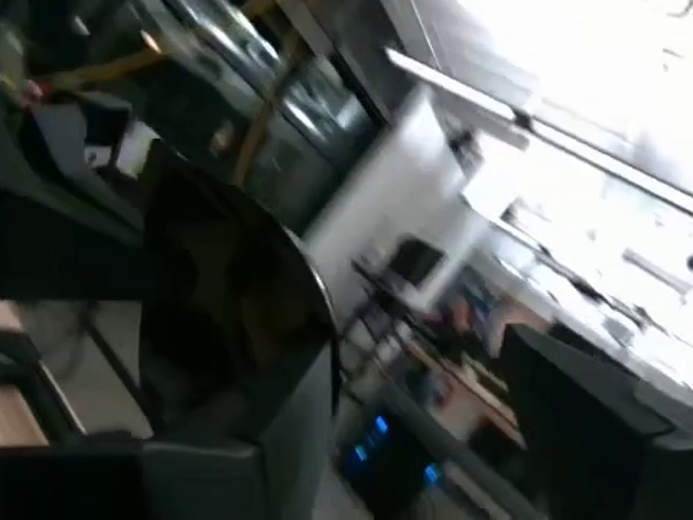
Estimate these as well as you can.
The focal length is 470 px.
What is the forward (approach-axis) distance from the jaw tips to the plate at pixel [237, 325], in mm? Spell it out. eight millimetres
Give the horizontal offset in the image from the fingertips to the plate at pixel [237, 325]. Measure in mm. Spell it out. left: forty-seven millimetres
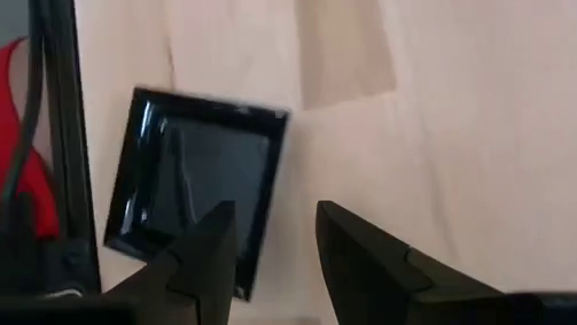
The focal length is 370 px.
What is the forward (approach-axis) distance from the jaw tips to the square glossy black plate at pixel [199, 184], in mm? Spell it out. thirty-one millimetres
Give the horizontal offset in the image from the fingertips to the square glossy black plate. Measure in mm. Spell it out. left: twenty-eight millimetres
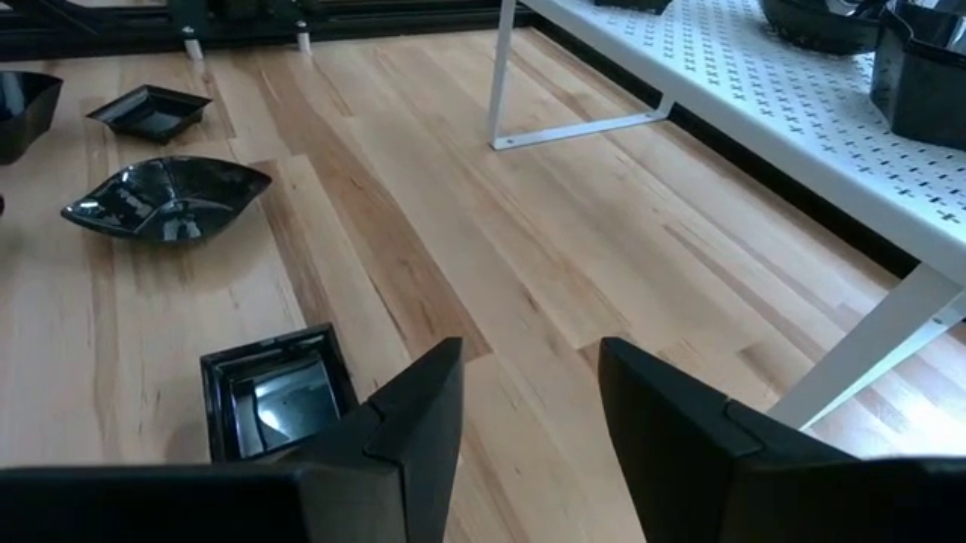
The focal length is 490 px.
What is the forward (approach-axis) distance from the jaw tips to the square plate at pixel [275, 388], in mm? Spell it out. one hundred five millimetres
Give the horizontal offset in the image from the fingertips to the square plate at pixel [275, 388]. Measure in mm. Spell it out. left: one hundred sixteen millimetres
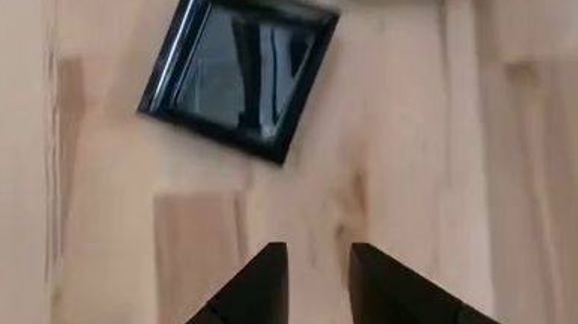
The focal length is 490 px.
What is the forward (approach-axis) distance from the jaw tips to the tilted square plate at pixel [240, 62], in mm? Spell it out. one hundred millimetres
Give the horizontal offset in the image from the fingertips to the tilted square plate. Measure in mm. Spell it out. left: twenty-five millimetres
